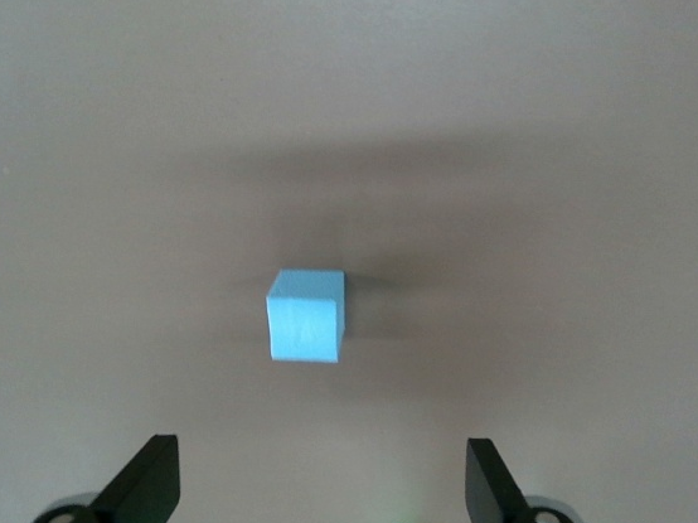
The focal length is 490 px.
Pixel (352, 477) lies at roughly 569 mm from the camera.
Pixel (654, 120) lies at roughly 379 mm from the camera.
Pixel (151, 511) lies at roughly 132 mm from the camera.
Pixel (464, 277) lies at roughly 451 mm from the camera.
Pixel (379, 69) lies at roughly 381 mm from the camera.
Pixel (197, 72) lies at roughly 393 mm from the camera.
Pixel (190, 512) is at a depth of 616 mm.
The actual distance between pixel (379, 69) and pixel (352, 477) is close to 444 mm.
